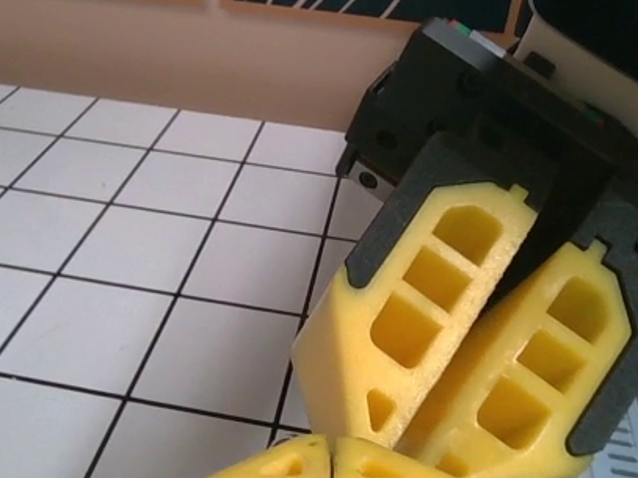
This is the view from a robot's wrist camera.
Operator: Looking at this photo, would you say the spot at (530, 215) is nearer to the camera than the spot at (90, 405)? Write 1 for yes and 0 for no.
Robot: 1
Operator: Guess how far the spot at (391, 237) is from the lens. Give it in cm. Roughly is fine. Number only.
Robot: 12
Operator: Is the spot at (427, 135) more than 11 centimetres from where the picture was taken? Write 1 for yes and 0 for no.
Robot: 1
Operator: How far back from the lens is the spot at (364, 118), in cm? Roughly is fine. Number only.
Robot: 16
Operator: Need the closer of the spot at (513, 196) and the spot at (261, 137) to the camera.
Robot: spot at (513, 196)
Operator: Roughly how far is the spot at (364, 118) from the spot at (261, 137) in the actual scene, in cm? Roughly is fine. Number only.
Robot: 53
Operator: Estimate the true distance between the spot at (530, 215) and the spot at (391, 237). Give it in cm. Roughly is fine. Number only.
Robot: 3
